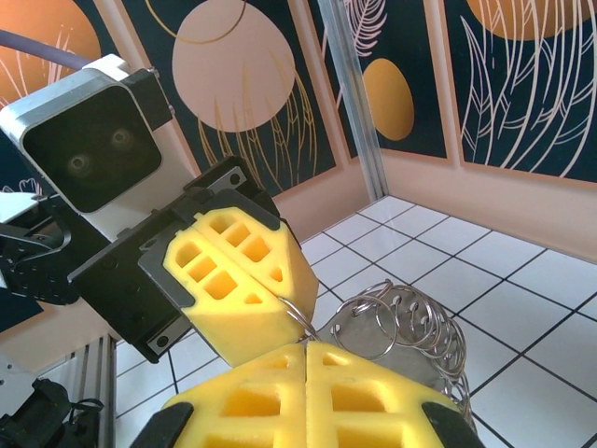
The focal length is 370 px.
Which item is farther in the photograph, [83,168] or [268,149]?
[268,149]

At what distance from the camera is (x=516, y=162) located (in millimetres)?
590

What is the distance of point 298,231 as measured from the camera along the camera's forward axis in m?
0.915

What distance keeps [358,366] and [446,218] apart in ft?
2.406

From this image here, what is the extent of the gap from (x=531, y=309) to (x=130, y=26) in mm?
787

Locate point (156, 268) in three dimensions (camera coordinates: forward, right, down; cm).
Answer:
(14.5, -5.6, 1.6)

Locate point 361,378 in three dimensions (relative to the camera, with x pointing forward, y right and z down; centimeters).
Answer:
(7.1, 1.2, 2.9)

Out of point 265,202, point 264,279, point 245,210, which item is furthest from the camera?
point 265,202

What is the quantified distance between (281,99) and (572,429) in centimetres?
72.5

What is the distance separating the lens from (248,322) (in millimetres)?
126

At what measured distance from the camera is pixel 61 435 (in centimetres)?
47.0

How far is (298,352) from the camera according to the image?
84 mm

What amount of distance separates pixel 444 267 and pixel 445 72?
33.5 centimetres

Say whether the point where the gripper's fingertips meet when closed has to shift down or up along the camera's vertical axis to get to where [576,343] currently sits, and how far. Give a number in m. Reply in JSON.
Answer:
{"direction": "down", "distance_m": 0.101}

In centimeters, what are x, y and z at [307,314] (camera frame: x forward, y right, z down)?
(12.9, 0.3, 3.0)

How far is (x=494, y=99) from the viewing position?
57.1cm

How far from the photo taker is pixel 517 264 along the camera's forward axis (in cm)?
57.1

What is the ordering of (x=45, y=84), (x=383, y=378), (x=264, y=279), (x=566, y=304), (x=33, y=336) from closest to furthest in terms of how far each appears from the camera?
(x=383, y=378), (x=264, y=279), (x=566, y=304), (x=45, y=84), (x=33, y=336)

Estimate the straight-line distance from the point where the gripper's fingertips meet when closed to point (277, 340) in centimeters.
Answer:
3.8

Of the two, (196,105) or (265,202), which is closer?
(265,202)

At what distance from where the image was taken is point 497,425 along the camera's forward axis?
38.1 centimetres

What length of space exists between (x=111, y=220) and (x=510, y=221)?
26.30 inches

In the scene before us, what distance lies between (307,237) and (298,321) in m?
0.802

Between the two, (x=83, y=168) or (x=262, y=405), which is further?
(x=83, y=168)

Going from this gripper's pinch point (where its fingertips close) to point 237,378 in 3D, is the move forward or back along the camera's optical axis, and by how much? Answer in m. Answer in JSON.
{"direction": "back", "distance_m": 0.021}

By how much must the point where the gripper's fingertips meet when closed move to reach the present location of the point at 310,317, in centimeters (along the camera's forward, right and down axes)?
(3.7, 0.2, -0.3)

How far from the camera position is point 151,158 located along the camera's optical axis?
0.162 metres
